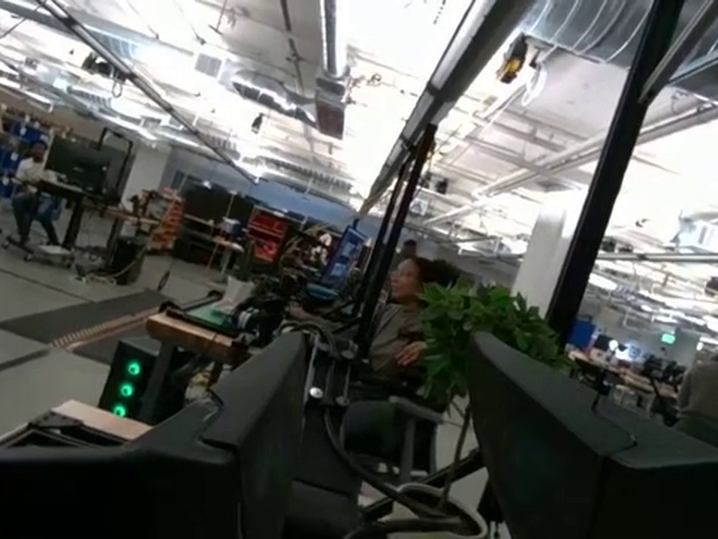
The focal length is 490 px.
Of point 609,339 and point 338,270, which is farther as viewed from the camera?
point 609,339

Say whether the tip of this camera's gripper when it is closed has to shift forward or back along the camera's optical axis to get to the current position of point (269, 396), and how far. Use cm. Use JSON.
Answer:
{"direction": "back", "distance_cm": 3.5}

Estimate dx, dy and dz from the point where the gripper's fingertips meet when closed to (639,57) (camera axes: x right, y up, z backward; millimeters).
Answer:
(429, 350, -648)

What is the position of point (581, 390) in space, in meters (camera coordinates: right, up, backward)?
(0.035, -0.019, -0.076)

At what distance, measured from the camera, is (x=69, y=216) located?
218.18 inches

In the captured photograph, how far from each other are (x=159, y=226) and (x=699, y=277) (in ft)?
19.72

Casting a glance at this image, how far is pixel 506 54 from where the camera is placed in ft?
11.02

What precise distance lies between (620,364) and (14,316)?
5647mm

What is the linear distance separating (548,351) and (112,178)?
6.01 m

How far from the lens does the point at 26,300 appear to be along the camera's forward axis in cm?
403.1

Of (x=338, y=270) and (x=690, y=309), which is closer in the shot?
(x=338, y=270)

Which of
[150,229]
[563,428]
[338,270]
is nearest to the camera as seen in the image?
[563,428]

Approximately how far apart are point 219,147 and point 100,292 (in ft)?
7.26

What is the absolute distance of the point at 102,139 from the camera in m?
5.66

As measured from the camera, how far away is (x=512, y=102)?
3.99 metres

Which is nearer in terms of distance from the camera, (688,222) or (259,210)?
(688,222)

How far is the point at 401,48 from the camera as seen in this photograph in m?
3.93

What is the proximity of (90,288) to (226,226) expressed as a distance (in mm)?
1660

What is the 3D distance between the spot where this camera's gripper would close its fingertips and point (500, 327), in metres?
0.55

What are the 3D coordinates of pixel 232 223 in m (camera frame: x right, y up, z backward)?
(-1.549, 0.556, -5.909)

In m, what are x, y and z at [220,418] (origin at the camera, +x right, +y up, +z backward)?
(-0.019, -0.020, -0.066)

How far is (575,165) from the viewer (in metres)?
4.59

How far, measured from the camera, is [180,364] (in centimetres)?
212.9

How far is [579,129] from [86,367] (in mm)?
4293

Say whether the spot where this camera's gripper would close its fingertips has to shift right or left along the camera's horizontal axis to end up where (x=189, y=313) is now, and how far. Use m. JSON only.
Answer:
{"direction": "left", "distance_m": 0.704}

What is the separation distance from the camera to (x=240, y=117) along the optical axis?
230.02 inches

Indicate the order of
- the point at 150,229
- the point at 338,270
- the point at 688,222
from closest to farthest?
the point at 338,270 < the point at 688,222 < the point at 150,229
